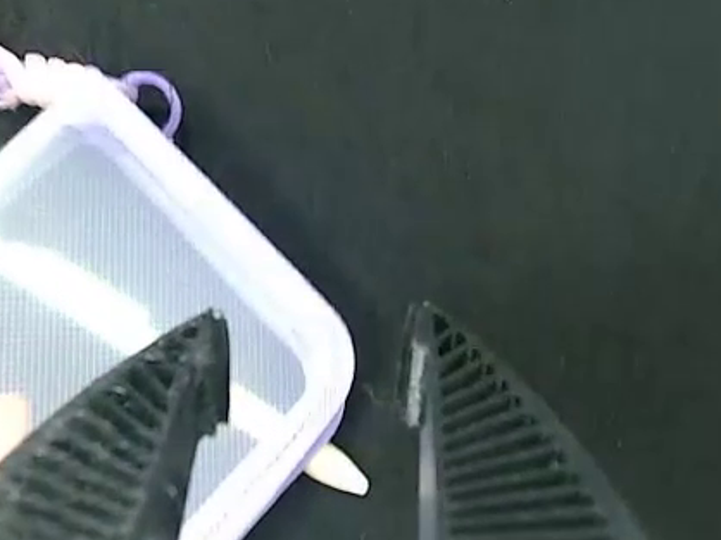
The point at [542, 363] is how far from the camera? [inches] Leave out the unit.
10.5

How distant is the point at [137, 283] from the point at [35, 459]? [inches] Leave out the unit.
6.0

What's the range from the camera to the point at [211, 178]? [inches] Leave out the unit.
9.9

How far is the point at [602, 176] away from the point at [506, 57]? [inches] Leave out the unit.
2.1

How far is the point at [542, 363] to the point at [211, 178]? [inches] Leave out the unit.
5.0

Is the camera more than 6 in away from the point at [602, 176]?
Yes

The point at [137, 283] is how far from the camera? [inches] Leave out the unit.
9.6

